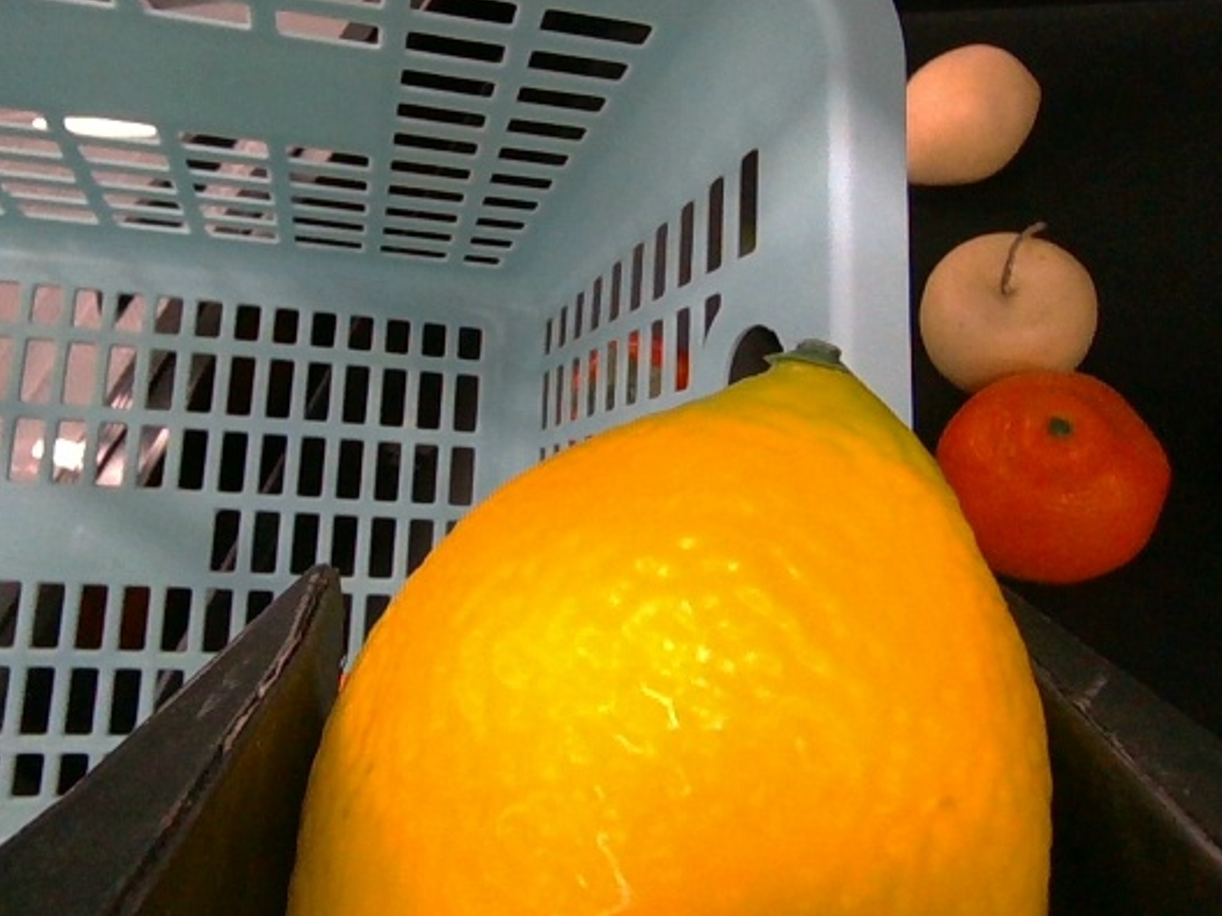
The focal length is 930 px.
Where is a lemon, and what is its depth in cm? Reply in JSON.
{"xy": [703, 685], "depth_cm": 6.2}
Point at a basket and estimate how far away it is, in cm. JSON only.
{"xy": [281, 179], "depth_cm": 27.0}
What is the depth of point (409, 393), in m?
0.355
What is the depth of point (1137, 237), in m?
0.498
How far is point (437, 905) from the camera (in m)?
0.062
